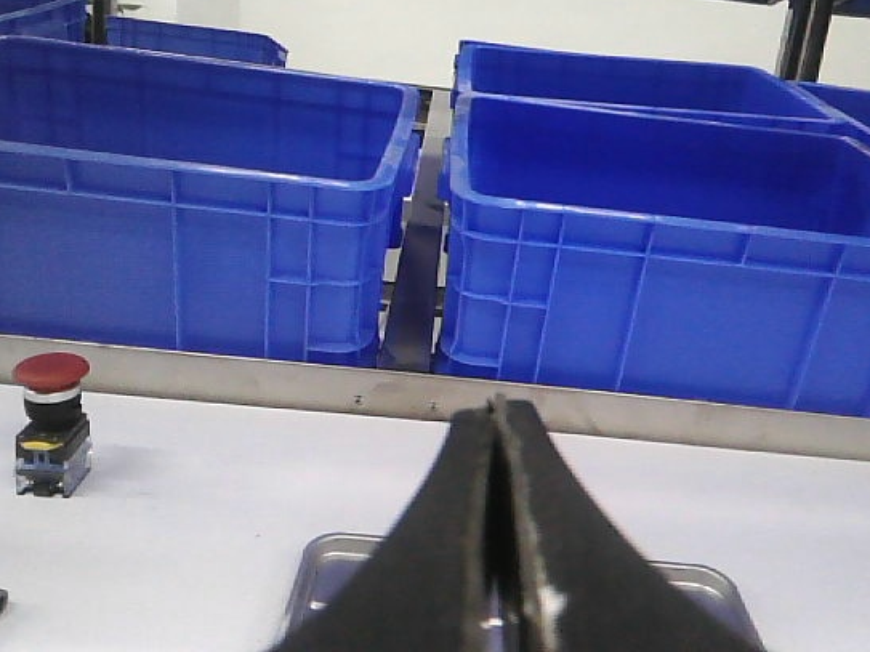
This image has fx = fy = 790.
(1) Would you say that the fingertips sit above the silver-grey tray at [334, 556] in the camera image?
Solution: Yes
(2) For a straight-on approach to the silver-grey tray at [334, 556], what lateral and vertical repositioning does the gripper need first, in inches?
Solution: Left: 3.3 in, down: 9.4 in
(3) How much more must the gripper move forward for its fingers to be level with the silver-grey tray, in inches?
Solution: 9.8 in
